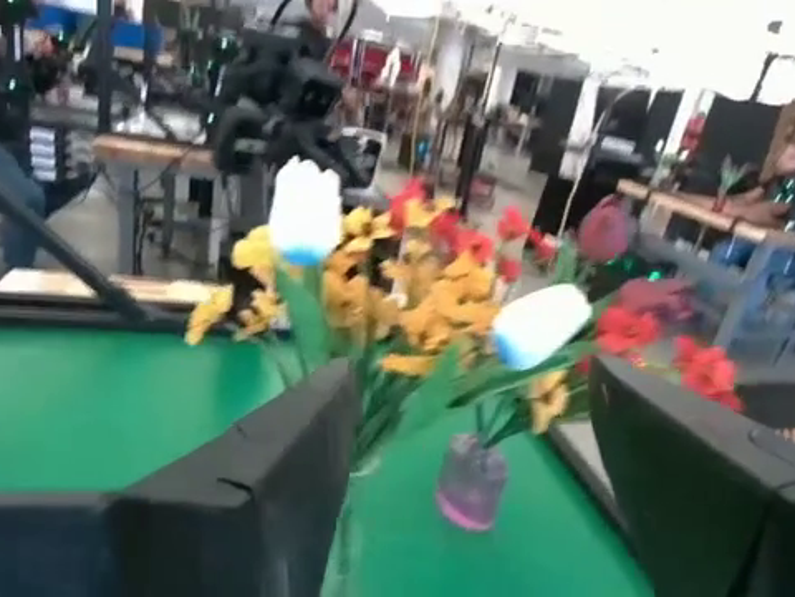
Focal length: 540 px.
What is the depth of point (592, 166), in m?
3.933
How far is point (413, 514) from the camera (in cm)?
51.8
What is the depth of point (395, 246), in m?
0.338
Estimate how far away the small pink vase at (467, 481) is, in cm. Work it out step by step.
Actual span ≈ 6.6 cm
Opposite edges: (439, 474), (502, 491)
Span in the image = sqrt((502 - 439)^2 + (491 - 474)^2) = 65 px
Distance = focal length * actual span / span in the image = 540 * 6.6 / 65 = 54.8 cm
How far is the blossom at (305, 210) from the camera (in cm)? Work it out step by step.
Actual span ≈ 5.0 cm
Opposite edges: (305, 161), (305, 264)
Span in the image = 264 - 161 = 103 px
Distance = focal length * actual span / span in the image = 540 * 5.0 / 103 = 26.2 cm
